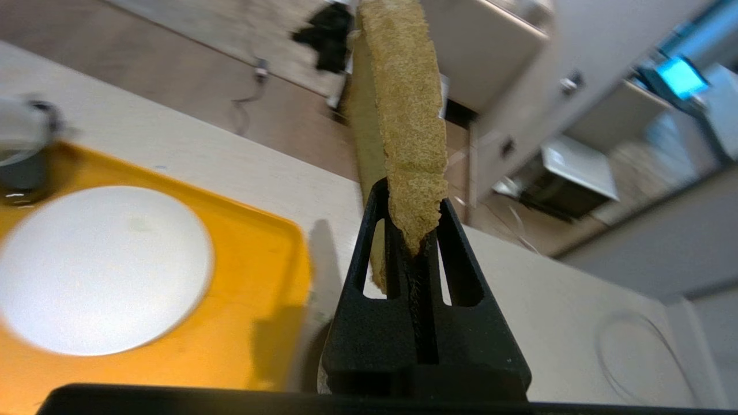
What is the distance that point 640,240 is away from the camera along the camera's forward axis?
0.714 metres

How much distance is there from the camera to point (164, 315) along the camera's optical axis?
0.427 meters

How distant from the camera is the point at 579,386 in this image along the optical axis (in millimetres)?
608

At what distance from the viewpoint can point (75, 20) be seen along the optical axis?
1626mm

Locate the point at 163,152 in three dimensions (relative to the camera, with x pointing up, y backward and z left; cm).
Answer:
(8.2, -54.1, 30.4)

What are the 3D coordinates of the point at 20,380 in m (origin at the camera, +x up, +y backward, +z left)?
(-0.167, -0.359, 0.340)

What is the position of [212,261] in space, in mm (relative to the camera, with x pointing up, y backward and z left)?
(-69, -484, 207)

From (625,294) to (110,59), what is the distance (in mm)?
2020

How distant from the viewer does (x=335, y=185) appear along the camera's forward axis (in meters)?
0.625

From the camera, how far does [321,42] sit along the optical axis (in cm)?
206.4

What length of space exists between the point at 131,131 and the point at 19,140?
161mm

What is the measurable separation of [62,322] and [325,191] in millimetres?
366

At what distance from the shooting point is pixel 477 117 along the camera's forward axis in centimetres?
216.3

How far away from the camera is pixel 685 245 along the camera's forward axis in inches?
25.41

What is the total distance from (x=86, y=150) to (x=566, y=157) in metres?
2.011

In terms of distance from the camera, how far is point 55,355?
1.243 feet

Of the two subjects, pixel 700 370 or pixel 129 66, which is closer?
pixel 700 370

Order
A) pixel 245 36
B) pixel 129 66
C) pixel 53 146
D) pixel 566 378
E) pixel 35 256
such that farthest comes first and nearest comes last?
pixel 245 36
pixel 129 66
pixel 566 378
pixel 53 146
pixel 35 256

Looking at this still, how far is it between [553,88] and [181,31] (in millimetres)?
1736

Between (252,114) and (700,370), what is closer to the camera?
(700,370)

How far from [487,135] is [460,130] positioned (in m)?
0.340

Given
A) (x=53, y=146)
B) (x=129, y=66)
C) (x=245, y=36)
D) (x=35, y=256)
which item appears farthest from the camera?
(x=245, y=36)

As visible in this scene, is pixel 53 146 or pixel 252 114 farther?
pixel 252 114
